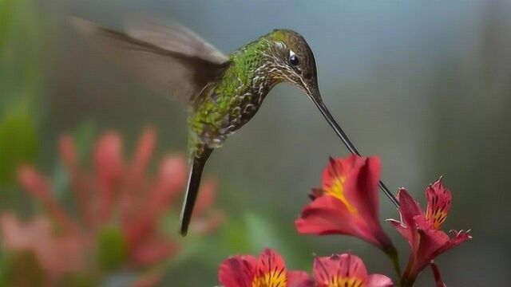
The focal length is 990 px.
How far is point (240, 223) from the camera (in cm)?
37.5
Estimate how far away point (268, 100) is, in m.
0.38
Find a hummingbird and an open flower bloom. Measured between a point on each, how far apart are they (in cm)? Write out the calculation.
Hummingbird: at (212, 82), depth ≈ 37.5 cm
Open flower bloom: at (425, 228), depth ≈ 29.9 cm
Offset in the image plane ≈ 8.3 cm
Depth offset = 37.5 - 29.9 = 7.6 cm
Total distance = sqrt(offset in the image plane^2 + depth offset^2) = sqrt(8.3^2 + 7.6^2) = 11.3 cm
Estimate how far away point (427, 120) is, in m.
0.40
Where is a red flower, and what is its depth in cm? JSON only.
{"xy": [347, 202], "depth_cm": 31.8}
